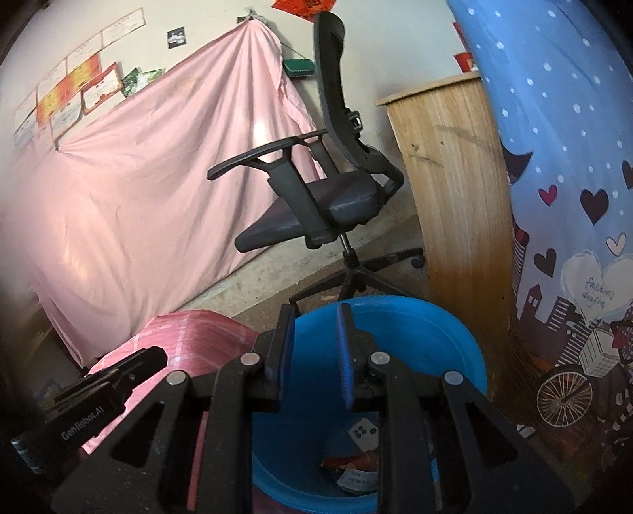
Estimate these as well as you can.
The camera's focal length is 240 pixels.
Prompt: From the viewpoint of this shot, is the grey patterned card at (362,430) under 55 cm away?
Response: yes

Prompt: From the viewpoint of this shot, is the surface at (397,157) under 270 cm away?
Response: yes

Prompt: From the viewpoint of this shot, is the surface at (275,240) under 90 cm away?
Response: yes

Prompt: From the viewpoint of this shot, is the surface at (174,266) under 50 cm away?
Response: no

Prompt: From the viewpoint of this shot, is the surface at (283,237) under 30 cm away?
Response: no

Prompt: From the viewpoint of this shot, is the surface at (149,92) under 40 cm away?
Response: no

